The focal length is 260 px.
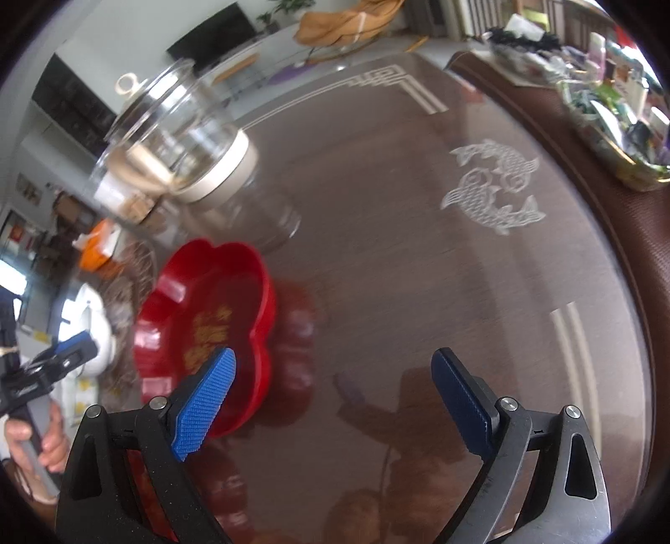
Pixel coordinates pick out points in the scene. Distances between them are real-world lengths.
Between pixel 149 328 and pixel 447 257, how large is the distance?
0.286 metres

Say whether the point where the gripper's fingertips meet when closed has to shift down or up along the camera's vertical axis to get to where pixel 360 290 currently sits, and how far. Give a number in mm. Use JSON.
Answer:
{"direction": "up", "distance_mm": 27}

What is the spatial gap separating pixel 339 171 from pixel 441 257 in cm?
13.4

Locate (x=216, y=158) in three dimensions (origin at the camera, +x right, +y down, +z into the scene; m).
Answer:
(-0.156, -0.161, 0.301)

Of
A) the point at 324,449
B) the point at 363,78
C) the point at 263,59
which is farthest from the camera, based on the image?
the point at 263,59

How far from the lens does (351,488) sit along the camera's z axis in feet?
0.421

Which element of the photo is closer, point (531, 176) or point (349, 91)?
point (531, 176)

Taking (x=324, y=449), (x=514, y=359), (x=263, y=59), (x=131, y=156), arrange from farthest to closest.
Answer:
1. (x=263, y=59)
2. (x=131, y=156)
3. (x=324, y=449)
4. (x=514, y=359)

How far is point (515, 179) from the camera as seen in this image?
0.548 feet

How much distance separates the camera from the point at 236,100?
189.7 centimetres

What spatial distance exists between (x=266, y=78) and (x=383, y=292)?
2691mm

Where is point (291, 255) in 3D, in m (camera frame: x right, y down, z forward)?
(-0.034, -0.019, 0.221)

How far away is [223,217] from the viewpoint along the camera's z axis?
285 millimetres

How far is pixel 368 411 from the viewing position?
14.8 cm

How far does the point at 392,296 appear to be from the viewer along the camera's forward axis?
0.173m

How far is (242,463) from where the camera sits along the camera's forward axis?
16.0 centimetres

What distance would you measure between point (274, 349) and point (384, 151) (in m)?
0.208

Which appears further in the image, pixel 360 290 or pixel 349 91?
pixel 349 91

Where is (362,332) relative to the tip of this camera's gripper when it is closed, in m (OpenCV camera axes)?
(0.020, 0.001, 0.042)

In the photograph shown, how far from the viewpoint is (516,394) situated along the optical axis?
4.56 inches

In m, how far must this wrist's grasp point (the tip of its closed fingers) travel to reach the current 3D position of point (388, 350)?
0.048

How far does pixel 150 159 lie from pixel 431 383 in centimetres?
42.5

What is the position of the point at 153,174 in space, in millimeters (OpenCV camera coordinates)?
(-282, -163, 314)

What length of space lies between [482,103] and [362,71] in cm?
22.2

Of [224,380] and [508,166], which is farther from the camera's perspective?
[508,166]

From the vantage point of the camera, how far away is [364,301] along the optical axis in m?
0.179

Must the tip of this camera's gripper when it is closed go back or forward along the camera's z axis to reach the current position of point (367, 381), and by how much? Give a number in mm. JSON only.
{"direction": "forward", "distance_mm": 28}
